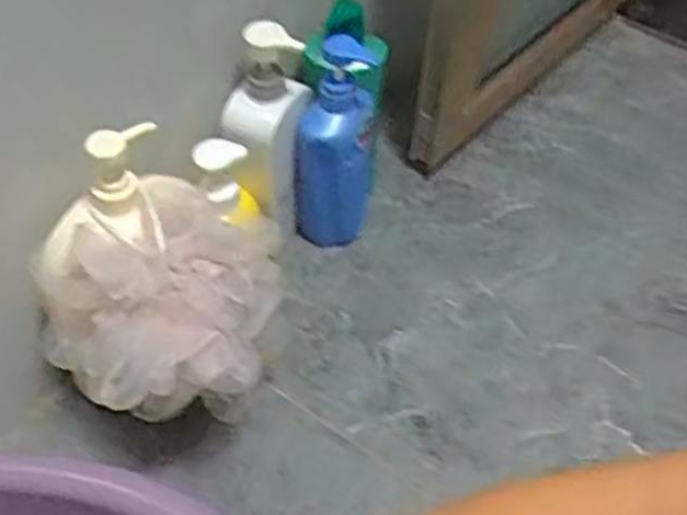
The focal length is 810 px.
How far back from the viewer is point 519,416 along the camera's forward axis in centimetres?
79.5

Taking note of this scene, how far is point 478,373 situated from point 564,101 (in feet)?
1.447

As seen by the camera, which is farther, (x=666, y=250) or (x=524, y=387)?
(x=666, y=250)

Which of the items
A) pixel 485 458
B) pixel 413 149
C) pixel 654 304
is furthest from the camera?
pixel 413 149

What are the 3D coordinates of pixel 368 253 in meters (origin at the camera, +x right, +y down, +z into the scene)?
(0.029, -0.004, 0.928)

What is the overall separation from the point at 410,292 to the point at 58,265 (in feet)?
1.338

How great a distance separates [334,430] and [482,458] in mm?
143

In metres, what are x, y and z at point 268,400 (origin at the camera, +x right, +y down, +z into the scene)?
(-0.072, 0.138, 0.786)

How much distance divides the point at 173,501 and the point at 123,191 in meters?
0.246

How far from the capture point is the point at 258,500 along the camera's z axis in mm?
728

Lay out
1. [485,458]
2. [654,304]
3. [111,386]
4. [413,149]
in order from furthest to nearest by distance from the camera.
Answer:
[413,149]
[654,304]
[485,458]
[111,386]

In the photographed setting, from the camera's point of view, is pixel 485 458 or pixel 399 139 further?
pixel 399 139

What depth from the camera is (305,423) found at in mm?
778

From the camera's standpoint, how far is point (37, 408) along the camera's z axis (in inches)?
30.18

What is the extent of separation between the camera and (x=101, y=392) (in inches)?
22.79

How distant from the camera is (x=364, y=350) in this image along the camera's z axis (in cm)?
83.7

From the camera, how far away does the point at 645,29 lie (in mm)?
1207

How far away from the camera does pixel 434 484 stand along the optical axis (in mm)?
752

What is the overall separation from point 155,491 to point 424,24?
588 mm

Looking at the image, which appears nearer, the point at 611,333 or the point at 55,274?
the point at 55,274

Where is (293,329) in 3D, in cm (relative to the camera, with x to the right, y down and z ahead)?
(-5.1, 7.3, 83.0)

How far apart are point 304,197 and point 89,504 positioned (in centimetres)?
43.5

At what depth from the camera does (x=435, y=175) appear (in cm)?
102.0
